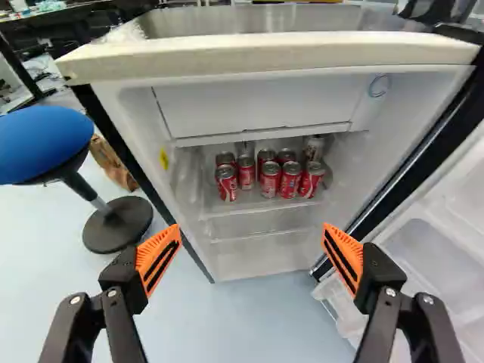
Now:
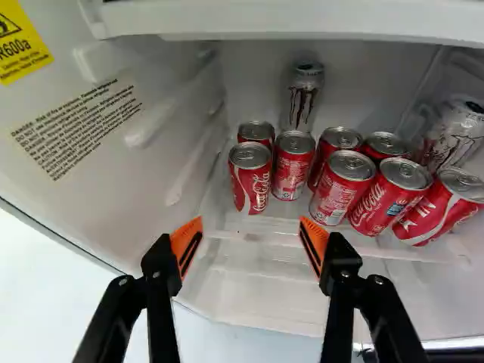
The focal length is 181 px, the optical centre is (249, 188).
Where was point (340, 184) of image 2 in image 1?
[267, 177]
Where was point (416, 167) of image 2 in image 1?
[296, 164]
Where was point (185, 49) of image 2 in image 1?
hidden
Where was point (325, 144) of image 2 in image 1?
[260, 159]
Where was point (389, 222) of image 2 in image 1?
[294, 190]
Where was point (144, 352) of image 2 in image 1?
[174, 316]
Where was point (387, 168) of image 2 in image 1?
[285, 167]
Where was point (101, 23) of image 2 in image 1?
[176, 144]
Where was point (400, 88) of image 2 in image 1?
hidden
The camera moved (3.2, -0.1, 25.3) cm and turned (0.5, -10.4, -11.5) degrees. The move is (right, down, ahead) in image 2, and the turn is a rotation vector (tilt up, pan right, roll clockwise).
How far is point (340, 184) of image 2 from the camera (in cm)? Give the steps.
In image 1: (267, 177)
Lens distortion: small
With the camera's turn undone = (267, 177) rotated by (-0.5, 10.4, 11.5) degrees = (303, 186)
Parallax in x = 303 - 340 = -37 px
Pixels from centre = 303 - 249 = 54 px
Depth = (focal length · move right - pixels from centre · move ahead) / parallax = (181 · 3.2 - 54 · 25.3) / (-37) = (579.2 - 1366.2) / (-37) = -787 / (-37) = 21.3 cm
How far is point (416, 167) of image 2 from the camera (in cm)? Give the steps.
In image 1: (296, 164)
Lens distortion: small
With the camera's turn undone = (296, 164) rotated by (-0.5, 10.4, 11.5) degrees = (337, 178)
Parallax in x = 337 - 416 = -79 px
Pixels from centre = 337 - 249 = 88 px
Depth = (focal length · move right - pixels from centre · move ahead) / parallax = (181 · 3.2 - 88 · 25.3) / (-79) = (579.2 - 2226.4) / (-79) = -1647.2 / (-79) = 20.9 cm
